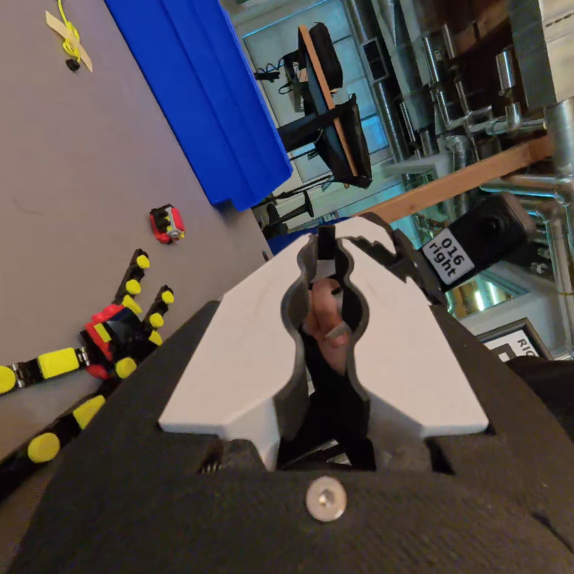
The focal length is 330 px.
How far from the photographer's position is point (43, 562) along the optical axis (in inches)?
2.14

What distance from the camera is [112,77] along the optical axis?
11.22 inches

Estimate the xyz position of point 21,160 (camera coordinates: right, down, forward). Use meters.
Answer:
(-0.114, -0.057, 0.164)

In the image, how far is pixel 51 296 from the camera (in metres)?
0.150

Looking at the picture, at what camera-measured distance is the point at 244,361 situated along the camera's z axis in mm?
80

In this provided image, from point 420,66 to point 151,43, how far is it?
4.861 m

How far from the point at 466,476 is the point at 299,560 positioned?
0.030 m

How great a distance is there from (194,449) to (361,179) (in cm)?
167.8

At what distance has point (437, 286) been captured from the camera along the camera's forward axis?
25.9 cm

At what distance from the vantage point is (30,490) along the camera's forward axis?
4.56 inches

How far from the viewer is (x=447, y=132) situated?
397.1cm

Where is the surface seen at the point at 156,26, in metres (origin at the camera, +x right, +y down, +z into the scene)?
(-0.122, -0.258, 0.338)

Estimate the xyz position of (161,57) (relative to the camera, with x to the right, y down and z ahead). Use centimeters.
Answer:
(-12.1, -23.4, 34.9)

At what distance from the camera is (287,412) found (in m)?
0.072

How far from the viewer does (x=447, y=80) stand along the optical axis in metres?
3.799

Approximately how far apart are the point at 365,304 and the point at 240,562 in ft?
0.207

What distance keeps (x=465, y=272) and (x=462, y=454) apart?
22.8 cm
